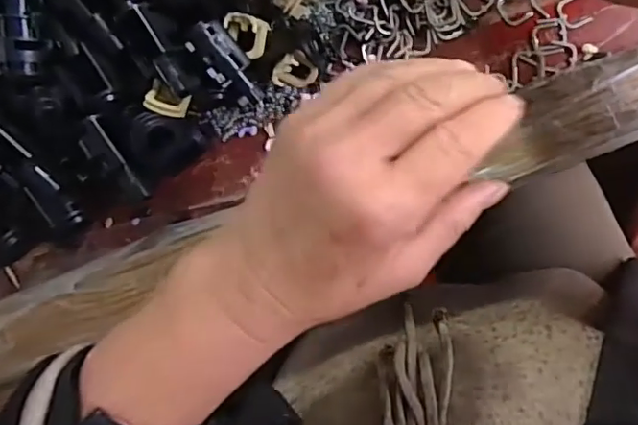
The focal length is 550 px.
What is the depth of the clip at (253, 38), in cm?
30.0
